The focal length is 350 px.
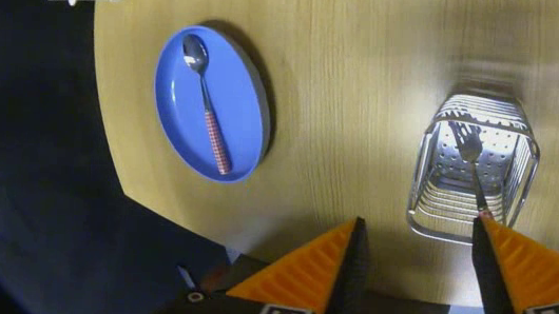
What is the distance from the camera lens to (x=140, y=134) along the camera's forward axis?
0.597 metres

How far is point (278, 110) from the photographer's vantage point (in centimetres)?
37.8

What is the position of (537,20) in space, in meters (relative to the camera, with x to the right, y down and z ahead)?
(0.191, -0.117, 0.188)

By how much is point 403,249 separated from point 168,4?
46.9 cm

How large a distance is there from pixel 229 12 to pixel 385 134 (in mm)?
238

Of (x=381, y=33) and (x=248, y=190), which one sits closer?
(x=381, y=33)

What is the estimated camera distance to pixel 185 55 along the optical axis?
41.3 centimetres

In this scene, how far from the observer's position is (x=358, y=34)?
28.8 centimetres

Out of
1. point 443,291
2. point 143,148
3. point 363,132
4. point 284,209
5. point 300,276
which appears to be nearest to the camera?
point 300,276

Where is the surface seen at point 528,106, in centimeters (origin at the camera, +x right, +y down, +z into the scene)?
(19.8, -4.0, 22.2)

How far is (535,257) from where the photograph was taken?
0.090 m

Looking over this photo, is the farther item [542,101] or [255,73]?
[255,73]

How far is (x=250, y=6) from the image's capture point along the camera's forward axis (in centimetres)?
34.9

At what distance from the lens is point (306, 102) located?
35.1 cm

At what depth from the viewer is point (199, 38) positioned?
1.306ft

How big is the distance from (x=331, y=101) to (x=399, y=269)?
0.237 m

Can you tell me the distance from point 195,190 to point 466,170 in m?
0.413

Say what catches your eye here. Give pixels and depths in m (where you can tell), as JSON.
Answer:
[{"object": "blue plate", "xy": [177, 114], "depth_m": 0.483}, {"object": "wire cutlery holder", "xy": [434, 197]}, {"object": "fork", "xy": [468, 156]}]
